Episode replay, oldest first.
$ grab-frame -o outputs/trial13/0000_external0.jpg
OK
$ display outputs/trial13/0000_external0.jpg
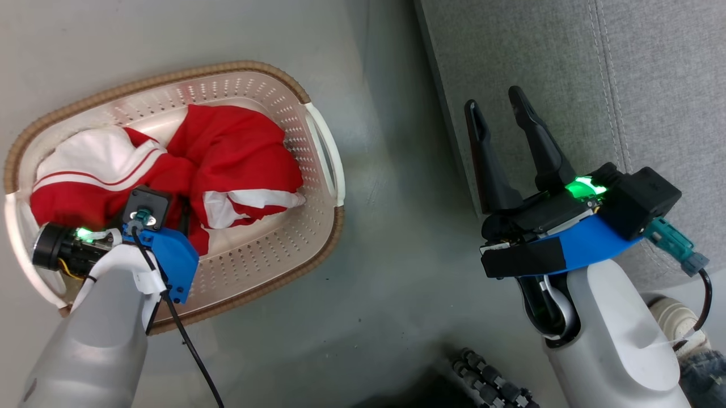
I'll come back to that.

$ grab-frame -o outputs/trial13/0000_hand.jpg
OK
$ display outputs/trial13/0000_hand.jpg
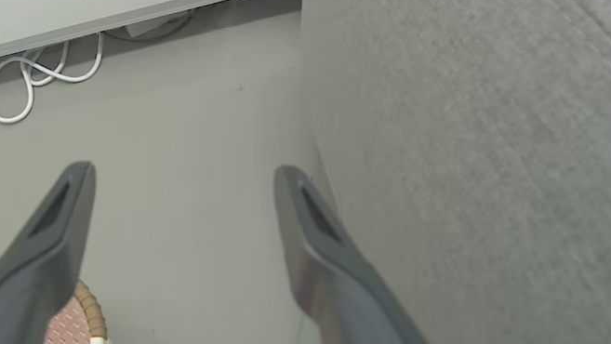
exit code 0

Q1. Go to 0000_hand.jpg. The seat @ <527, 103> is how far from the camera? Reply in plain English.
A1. It's 14.7 cm away.

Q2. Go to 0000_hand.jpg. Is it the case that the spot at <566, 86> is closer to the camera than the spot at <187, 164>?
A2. Yes.

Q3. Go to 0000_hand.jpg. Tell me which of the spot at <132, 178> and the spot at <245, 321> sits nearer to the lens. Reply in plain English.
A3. It's the spot at <245, 321>.

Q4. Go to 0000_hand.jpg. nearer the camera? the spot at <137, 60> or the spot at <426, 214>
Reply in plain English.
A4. The spot at <426, 214>, by the look of it.

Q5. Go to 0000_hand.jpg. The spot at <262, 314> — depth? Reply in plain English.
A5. Its depth is about 43.0 cm.

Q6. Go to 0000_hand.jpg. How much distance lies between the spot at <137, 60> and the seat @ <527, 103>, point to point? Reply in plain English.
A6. Roughly 61.2 cm in a straight line.

